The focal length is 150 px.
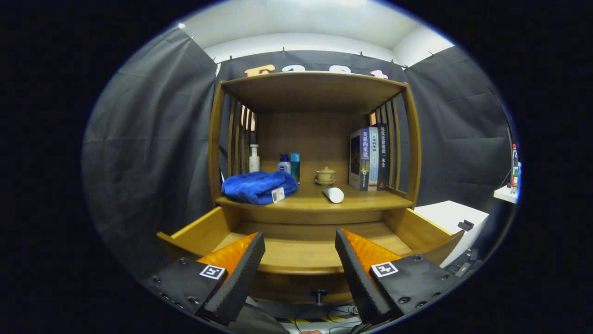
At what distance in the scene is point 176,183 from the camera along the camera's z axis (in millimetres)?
751

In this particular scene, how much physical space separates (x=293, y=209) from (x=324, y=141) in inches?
17.97

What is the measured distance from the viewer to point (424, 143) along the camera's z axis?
970 millimetres

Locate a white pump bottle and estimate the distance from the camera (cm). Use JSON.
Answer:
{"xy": [253, 159], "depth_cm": 60.1}

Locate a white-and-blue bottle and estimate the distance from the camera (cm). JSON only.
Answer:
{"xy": [284, 163], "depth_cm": 62.8}

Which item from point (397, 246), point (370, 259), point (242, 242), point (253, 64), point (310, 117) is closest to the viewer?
point (370, 259)

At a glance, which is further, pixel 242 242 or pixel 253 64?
pixel 253 64

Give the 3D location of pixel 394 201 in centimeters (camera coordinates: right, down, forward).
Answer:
(26.3, 9.0, 36.2)

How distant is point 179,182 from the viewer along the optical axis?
784mm

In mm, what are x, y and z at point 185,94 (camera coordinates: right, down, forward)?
(-850, -667, 716)

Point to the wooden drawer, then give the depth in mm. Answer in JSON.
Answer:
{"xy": [194, 229], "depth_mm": 245}

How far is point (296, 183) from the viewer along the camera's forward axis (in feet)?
1.582

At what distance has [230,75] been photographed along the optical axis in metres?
1.063

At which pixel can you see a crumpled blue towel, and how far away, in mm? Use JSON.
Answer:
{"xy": [259, 186], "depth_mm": 341}

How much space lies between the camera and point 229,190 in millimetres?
368

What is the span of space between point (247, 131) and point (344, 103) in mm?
420

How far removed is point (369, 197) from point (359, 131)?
27.3cm

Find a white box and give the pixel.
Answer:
(451, 218)

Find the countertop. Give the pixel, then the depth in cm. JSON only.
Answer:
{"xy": [370, 200], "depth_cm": 38.8}

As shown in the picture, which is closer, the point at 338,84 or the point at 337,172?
the point at 338,84

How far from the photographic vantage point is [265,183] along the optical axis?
36.4 cm

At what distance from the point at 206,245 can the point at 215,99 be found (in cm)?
44.4

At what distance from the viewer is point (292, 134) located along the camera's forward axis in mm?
701
